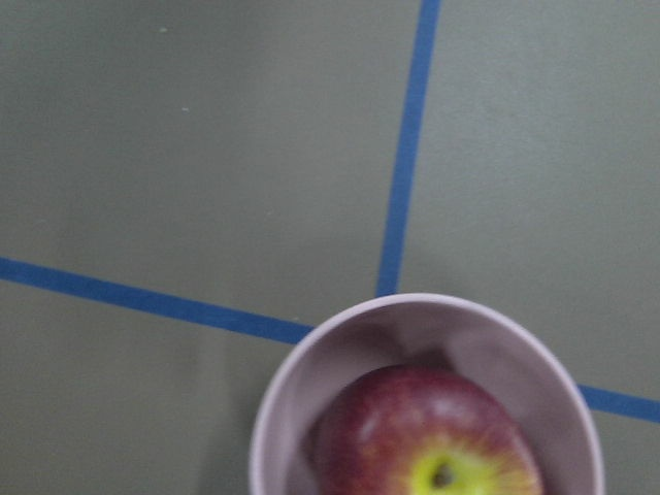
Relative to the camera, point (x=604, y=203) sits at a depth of 23 centimeters.
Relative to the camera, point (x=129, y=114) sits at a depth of 23 centimeters.
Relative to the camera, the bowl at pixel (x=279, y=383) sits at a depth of 17 centimeters.
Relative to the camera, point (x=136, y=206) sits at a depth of 22 centimeters.
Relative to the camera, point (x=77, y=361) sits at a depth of 21 centimeters.
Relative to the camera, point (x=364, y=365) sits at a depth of 20 centimeters.
